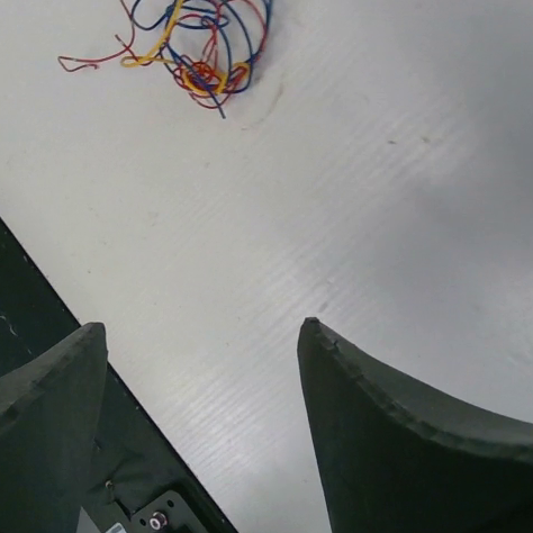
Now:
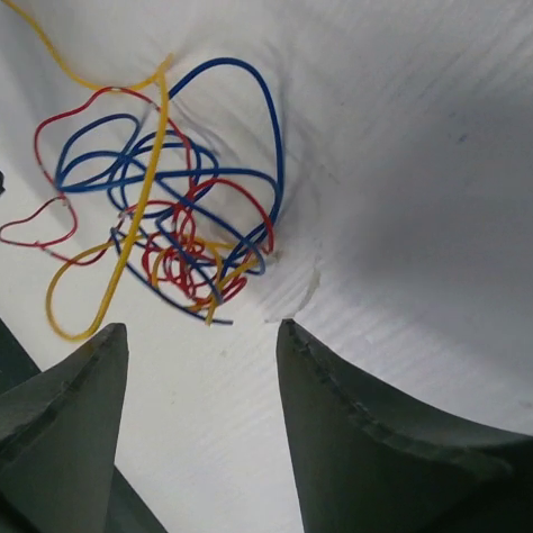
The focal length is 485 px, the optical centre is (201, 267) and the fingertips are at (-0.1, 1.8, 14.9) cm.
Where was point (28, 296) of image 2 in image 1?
[30, 161]
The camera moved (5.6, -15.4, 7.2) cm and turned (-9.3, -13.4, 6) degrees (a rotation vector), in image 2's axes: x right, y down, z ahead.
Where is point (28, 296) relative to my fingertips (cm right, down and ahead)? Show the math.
In image 1: (30, 161)
Lens distortion: small
With the camera's turn undone = (30, 161) rotated by (9.3, 13.4, -6) degrees = (131, 96)
Parallax in y = 96 − 296 = -200 px
Pixels from centre = 96 − 267 = -171 px
Depth = (focal length × move down − pixels from centre × move ahead) ÷ parallax = (485 × (-15.4) − (-171) × 7.2) ÷ (-200) = (-7469 − (-1231.2)) ÷ (-200) = -6237.8 ÷ (-200) = 31.2 cm
Right of the camera = (x − centre x) × depth ÷ focal length = (28 − 201) × 31.2 ÷ 485 = -11.1 cm
Down from the camera = (y − centre y) × depth ÷ focal length = (296 − 267) × 31.2 ÷ 485 = 1.9 cm
From the fingertips = (right, down, depth) − fingertips = (-11.1, 1.9, 31.2) − (-0.1, 1.8, 14.9) = (-11.0, 0.1, 16.3) cm
Between the fingers? no
